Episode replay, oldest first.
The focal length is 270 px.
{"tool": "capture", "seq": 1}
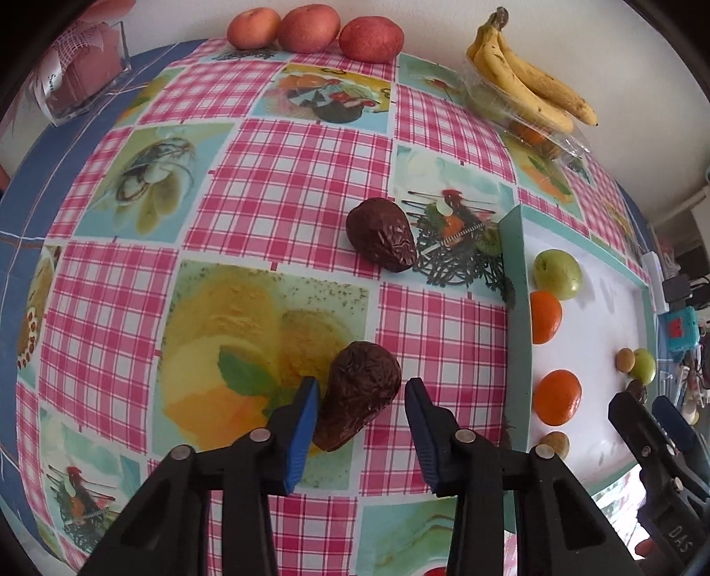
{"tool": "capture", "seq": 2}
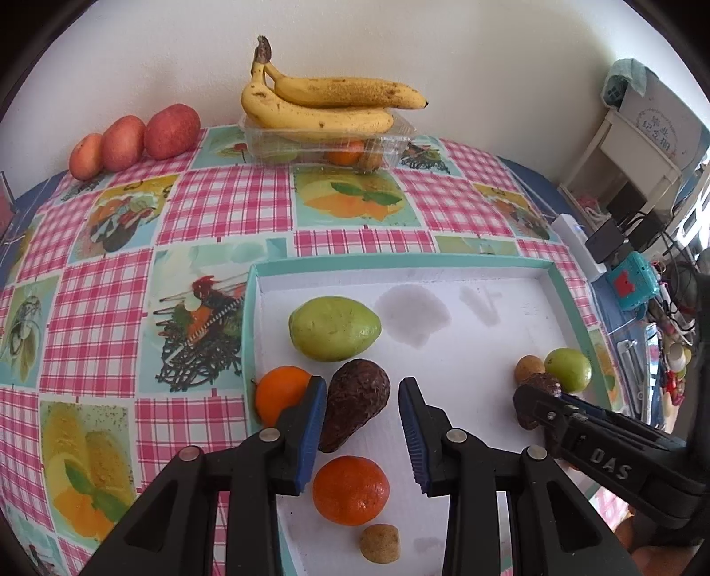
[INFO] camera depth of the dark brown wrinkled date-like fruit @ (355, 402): 0.117 meters
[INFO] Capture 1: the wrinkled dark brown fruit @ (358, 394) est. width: 0.028 meters
